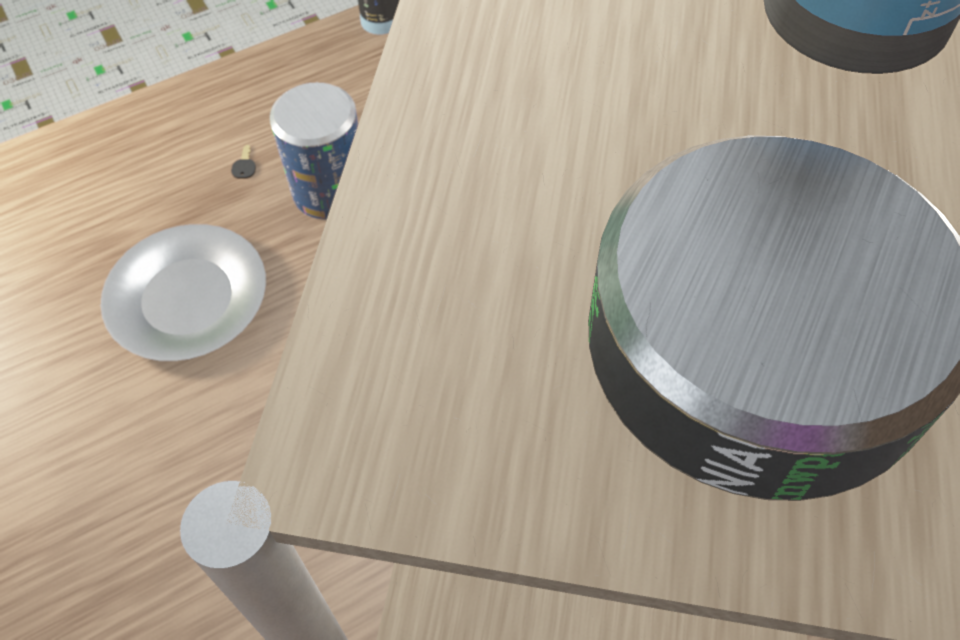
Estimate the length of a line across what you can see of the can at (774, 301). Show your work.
Physical size ≈ 8.6 cm
Endpoints: (774, 136), (774, 499)
Size in the image = 499 - 136 = 363 px
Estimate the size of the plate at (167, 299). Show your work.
Physical size ≈ 14.3 cm
Endpoints: (108, 330), (258, 254)
Size in the image = √((258 - 108)² + (330 - 254)²) = 168 px
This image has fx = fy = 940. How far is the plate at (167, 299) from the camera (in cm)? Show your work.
Distance from the camera = focal length · physical size / size in the image = 940 · 14.3 / 168 = 80.0 cm
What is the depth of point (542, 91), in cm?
28.6
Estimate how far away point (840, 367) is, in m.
0.194
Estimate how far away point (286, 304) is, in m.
0.838
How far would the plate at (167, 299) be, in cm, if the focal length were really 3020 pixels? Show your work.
Distance from the camera = focal length · physical size / size in the image = 3020 · 14.3 / 168 = 257.1 cm
